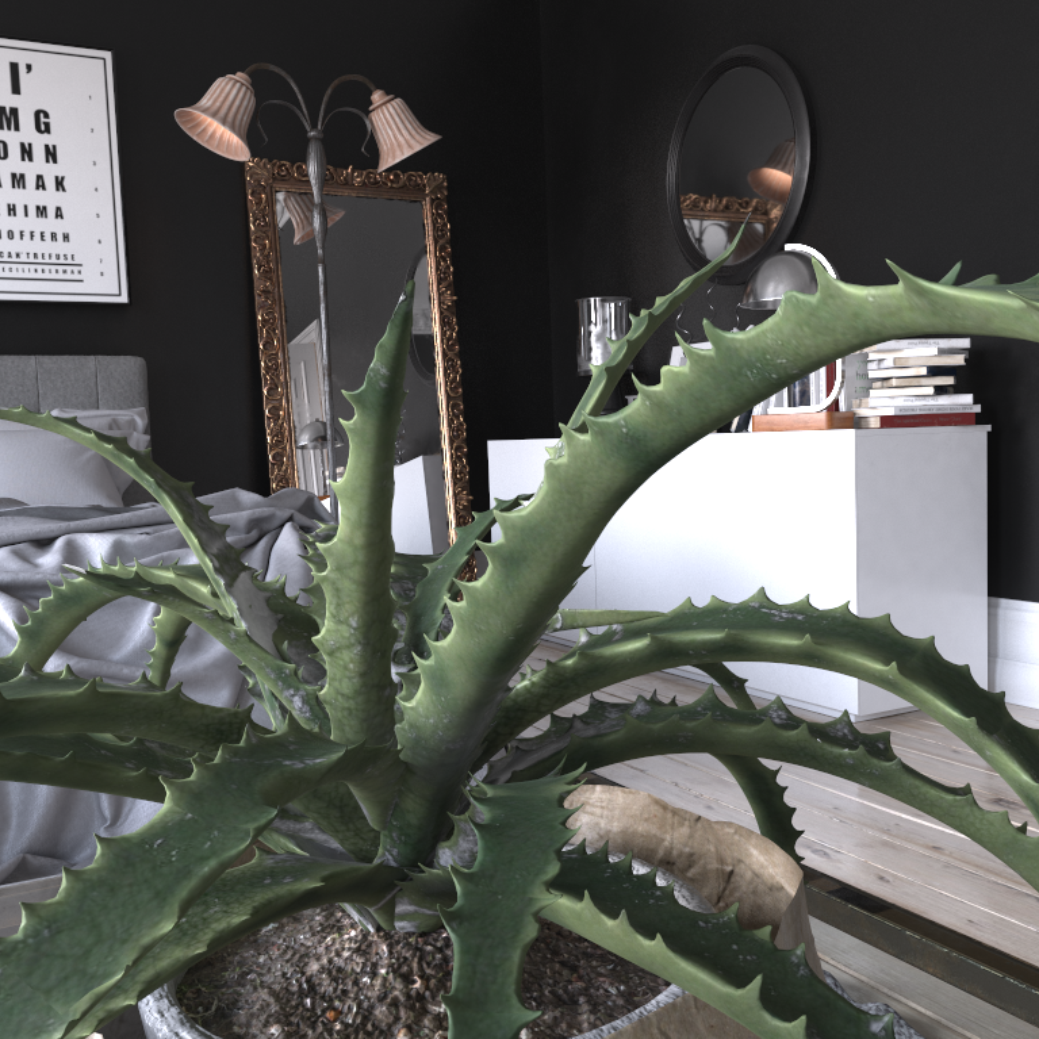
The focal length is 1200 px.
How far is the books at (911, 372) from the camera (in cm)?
378.4
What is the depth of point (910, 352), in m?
3.78
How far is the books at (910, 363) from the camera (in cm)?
378.0
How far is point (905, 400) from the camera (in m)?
3.78
